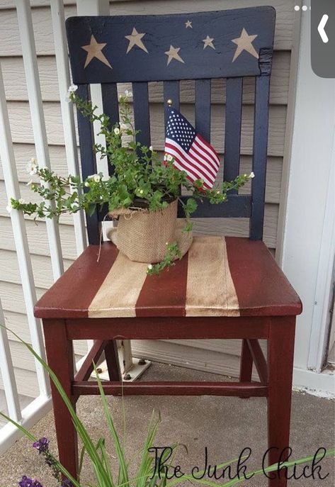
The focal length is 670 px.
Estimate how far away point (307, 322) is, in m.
1.489
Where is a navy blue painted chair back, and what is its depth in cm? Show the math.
Location: (171, 66)
Opposite edges: (73, 17), (266, 138)
Size in pixels = √((266 − 73)² + (138 − 17)²) = 228 px
True size ≈ 44.0 cm
Depth = focal length × true size ÷ size in pixels = 670 × 44.0 ÷ 228 = 129.3 cm
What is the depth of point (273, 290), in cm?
110.9
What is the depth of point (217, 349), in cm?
160.9
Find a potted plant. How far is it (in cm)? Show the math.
Location: (129, 191)
Opposite edges: (33, 159), (190, 223)
Size in pixels = √((190 − 33)² + (223 − 159)²) = 170 px
True size ≈ 30.7 cm
Depth = focal length × true size ÷ size in pixels = 670 × 30.7 ÷ 170 = 121.0 cm
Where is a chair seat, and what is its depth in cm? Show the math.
Location: (175, 286)
Opposite edges: (37, 303), (285, 279)
Size in pixels = √((285 − 37)² + (303 − 279)²) = 249 px
True size ≈ 42.5 cm
Depth = focal length × true size ÷ size in pixels = 670 × 42.5 ÷ 249 = 114.4 cm
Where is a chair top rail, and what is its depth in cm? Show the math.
Location: (170, 46)
Opposite edges: (69, 52), (272, 39)
Size in pixels = √((272 − 69)² + (52 − 39)²) = 203 px
True size ≈ 38.9 cm
Depth = focal length × true size ÷ size in pixels = 670 × 38.9 ÷ 203 = 128.4 cm
